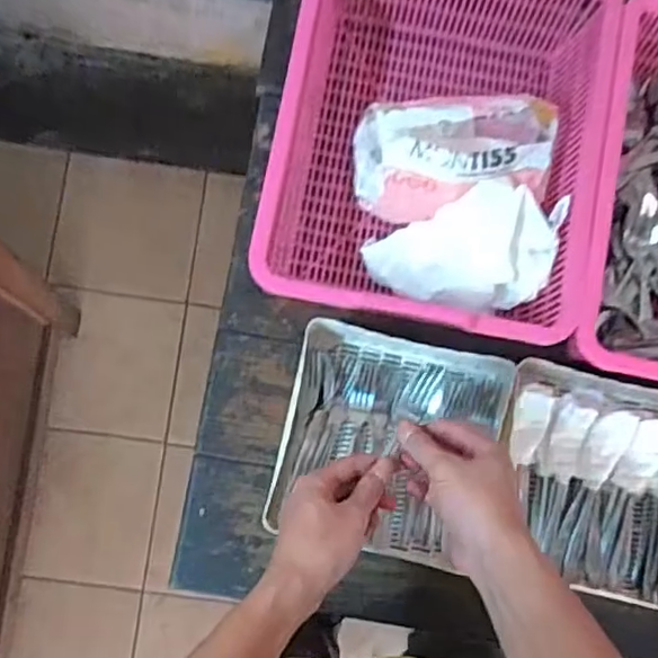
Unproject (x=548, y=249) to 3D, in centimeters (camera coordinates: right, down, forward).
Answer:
(21.7, -7.5, 69.2)

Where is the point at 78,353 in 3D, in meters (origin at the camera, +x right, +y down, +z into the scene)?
(-0.513, 0.053, 1.379)

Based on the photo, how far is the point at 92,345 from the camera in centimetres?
139.8

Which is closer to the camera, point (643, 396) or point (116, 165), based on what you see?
point (643, 396)

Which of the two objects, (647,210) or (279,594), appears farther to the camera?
(647,210)

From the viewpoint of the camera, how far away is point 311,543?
0.482 meters

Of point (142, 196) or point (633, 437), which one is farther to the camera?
point (142, 196)

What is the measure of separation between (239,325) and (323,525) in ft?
0.966

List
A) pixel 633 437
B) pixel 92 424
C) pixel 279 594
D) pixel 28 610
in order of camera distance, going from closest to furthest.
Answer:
1. pixel 279 594
2. pixel 633 437
3. pixel 28 610
4. pixel 92 424

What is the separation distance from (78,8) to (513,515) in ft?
4.896

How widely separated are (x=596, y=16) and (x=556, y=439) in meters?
0.440

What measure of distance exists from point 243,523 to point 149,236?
3.002 feet

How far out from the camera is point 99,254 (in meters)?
1.419

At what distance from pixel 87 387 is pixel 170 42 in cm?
78.3

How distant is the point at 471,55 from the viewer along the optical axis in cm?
81.2

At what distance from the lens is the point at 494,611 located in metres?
0.457

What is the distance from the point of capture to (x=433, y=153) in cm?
67.6

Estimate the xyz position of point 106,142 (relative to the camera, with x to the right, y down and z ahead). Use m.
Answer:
(-0.536, -0.440, 1.685)

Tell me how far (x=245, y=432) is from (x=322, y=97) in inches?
14.94

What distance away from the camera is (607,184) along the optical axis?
2.225 ft

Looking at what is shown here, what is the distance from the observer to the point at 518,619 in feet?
1.440

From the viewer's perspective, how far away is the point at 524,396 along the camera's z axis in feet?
2.180

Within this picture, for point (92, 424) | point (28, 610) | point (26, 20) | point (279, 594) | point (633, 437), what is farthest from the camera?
point (26, 20)
